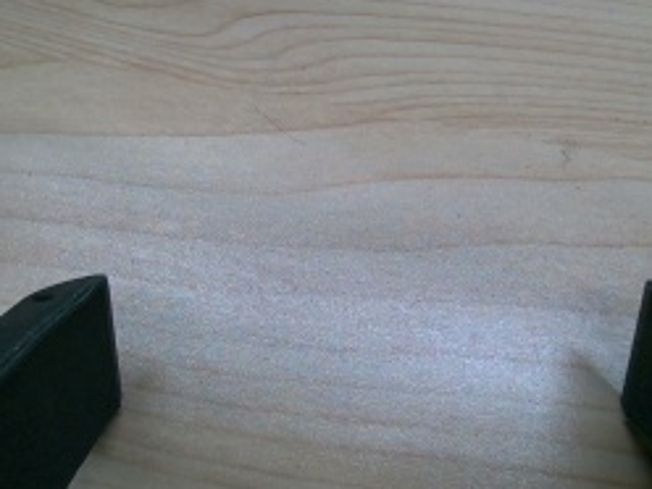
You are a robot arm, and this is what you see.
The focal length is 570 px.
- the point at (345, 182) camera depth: 4.7 in
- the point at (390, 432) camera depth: 3.7 in
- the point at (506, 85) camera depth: 5.2 in
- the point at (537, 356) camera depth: 4.0 in
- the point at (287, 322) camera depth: 4.1 in
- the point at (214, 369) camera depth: 3.9 in
